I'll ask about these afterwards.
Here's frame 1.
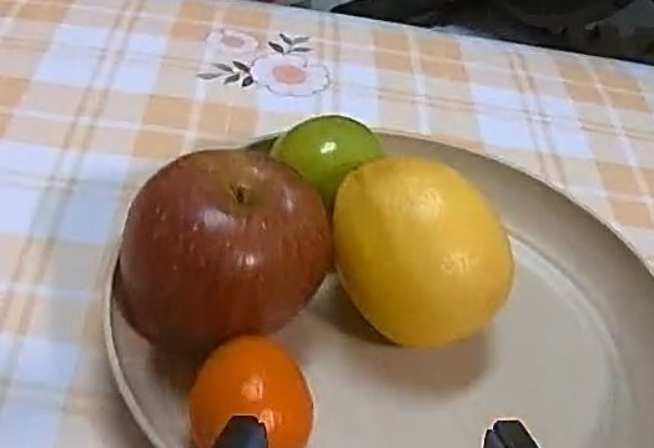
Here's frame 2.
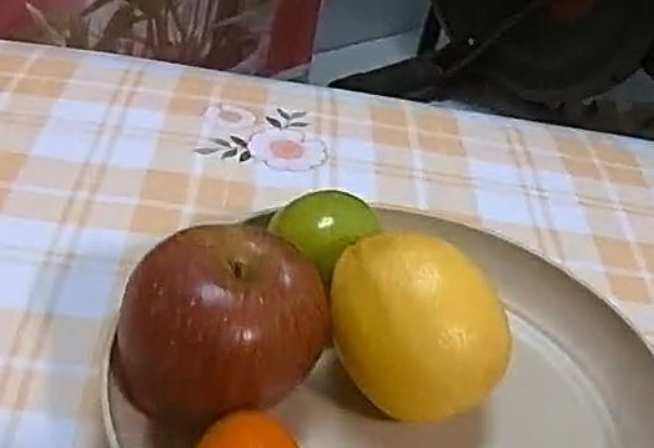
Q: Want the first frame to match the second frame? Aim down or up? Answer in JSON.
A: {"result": "up"}
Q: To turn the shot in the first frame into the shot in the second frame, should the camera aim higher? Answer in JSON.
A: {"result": "yes"}
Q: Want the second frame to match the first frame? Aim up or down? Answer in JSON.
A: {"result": "down"}
